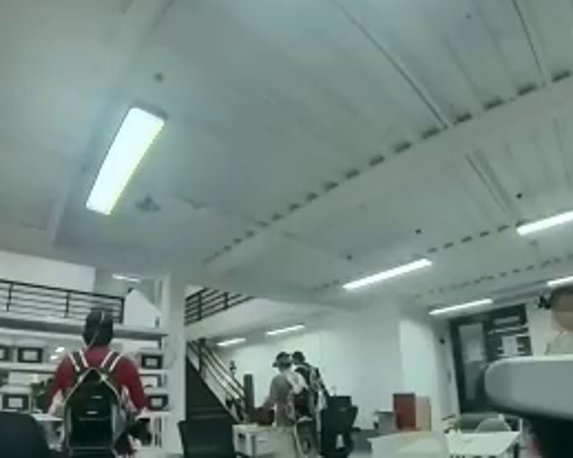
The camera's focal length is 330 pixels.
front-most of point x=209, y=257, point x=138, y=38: point x=138, y=38
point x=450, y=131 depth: 2.3 m
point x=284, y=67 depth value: 1.9 m
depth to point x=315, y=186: 3.0 m
